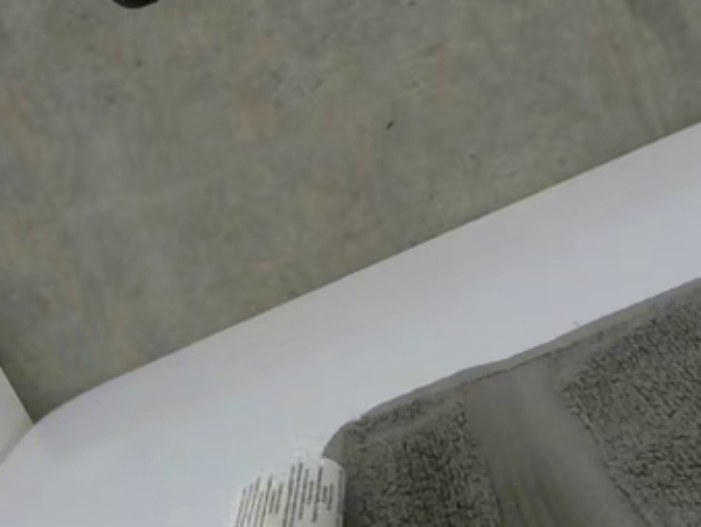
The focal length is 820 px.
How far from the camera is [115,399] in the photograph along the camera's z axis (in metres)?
0.636

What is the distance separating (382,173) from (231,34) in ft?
0.524

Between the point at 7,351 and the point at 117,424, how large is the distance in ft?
0.542

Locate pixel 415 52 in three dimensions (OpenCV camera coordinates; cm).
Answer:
(5.2, -16.8, 64.1)

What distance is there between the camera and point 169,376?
63.3 centimetres

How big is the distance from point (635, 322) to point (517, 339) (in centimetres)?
6.9

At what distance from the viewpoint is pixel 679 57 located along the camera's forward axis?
25.35 inches

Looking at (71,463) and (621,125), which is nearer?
(71,463)

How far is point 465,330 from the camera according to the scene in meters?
0.448

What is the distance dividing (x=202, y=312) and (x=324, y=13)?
10.25 inches

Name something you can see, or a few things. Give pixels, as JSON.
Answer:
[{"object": "white label", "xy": [287, 511]}]

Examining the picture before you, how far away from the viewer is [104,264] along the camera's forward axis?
678mm

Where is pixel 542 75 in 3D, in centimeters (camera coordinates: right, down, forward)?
(15.7, -15.4, 64.7)

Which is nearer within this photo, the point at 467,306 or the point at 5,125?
the point at 467,306

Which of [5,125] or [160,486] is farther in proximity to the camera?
[5,125]

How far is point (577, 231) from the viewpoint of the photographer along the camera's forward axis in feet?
1.727

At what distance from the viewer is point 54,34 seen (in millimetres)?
635

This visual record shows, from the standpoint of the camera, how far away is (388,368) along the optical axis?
1.476 ft
